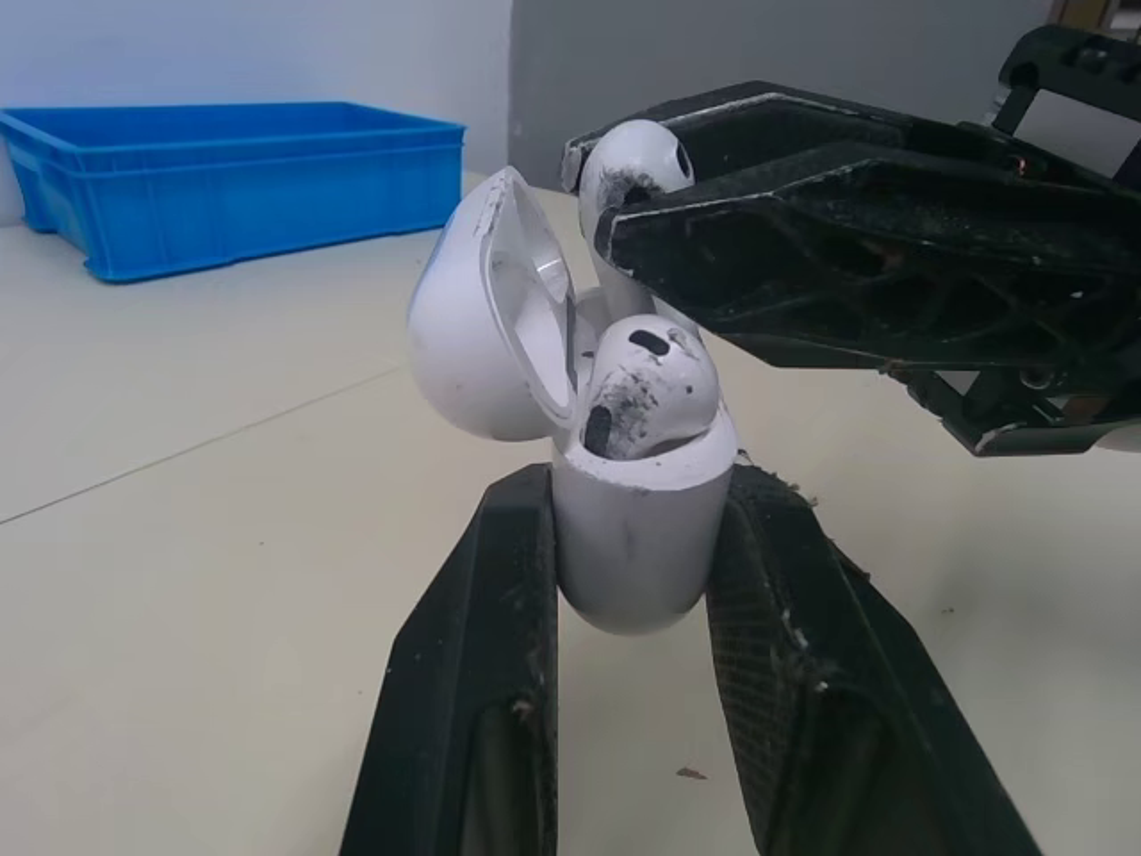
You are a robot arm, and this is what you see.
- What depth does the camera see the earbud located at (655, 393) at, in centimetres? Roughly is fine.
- Maybe 7 cm.
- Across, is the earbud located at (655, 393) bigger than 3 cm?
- No
